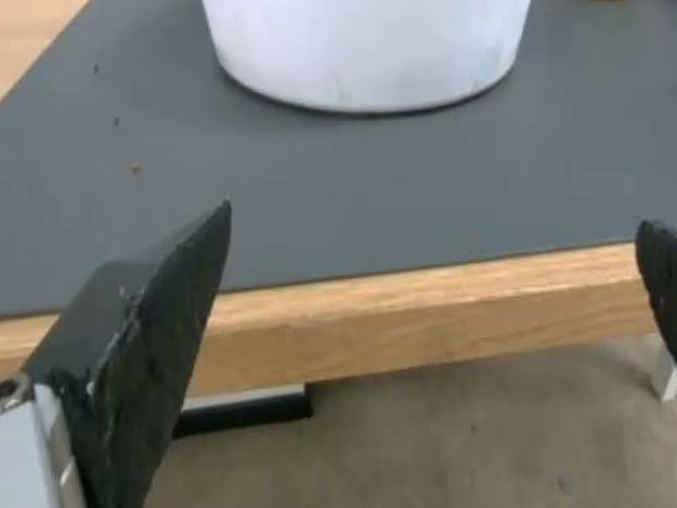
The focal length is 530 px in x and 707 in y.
(1) How far away from the viewer does point (260, 61) sit?
A: 28.5 cm
B: 60.7 cm
C: 13.4 cm
D: 6.3 cm
Solution: A: 28.5 cm
(2) Say which is nearer to the lens: point (495, 444) or point (667, 80).
A: point (667, 80)
B: point (495, 444)
Solution: A: point (667, 80)
(3) What's the range from the camera to point (237, 498)?
A: 59.9 cm
B: 106.9 cm
Solution: B: 106.9 cm
(4) Checking: how far is point (308, 195) from my camera right now?
A: 16.8 cm
B: 8.4 cm
C: 23.7 cm
D: 11.9 cm
Solution: C: 23.7 cm
(5) How far away from the viewer does point (101, 374) sit?
A: 4.2 cm
B: 8.2 cm
Solution: B: 8.2 cm
(6) Let me check the distance from point (308, 195) to point (667, 80).
A: 12.6 cm
B: 24.4 cm
Solution: B: 24.4 cm
